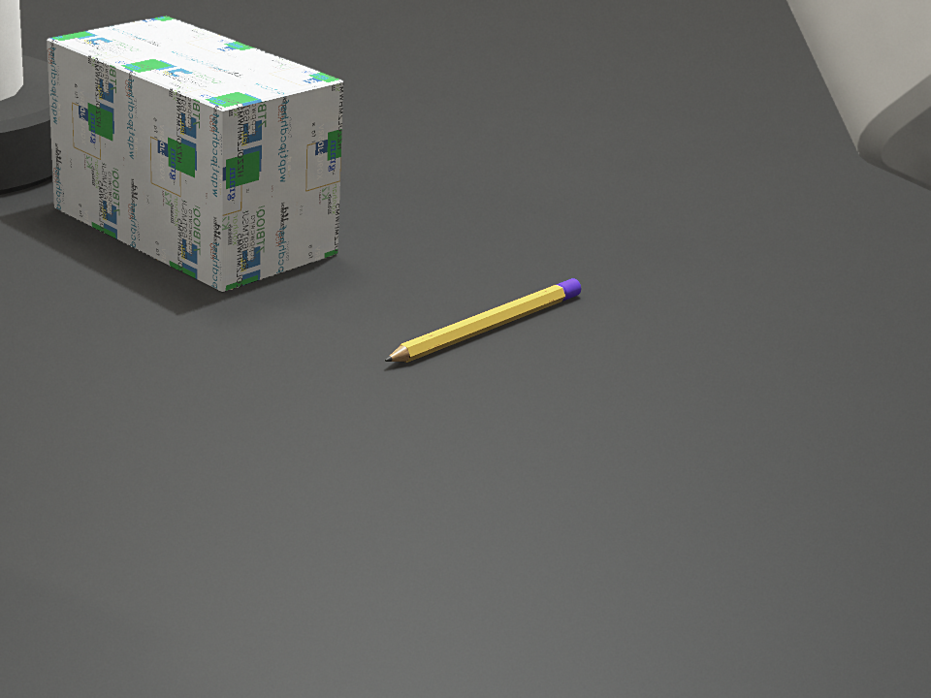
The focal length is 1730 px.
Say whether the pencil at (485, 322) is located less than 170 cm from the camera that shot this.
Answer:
yes
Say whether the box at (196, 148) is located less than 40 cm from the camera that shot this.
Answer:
no
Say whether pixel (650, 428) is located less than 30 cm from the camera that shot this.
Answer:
no
